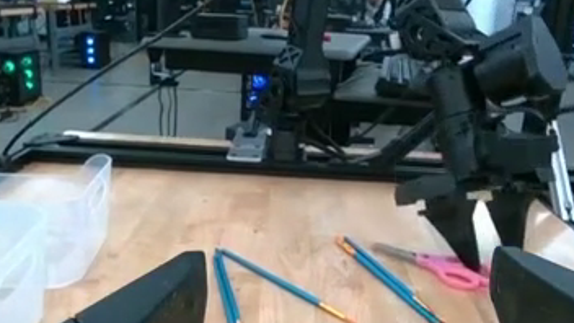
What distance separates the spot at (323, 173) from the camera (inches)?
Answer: 30.0 in
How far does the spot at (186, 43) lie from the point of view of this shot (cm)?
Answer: 117.3 cm
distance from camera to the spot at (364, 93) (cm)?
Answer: 109.6 cm
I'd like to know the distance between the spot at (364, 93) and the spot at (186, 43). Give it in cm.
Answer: 40.7 cm
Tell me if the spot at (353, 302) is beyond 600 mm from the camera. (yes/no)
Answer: No
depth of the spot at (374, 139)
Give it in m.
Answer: 1.089 m
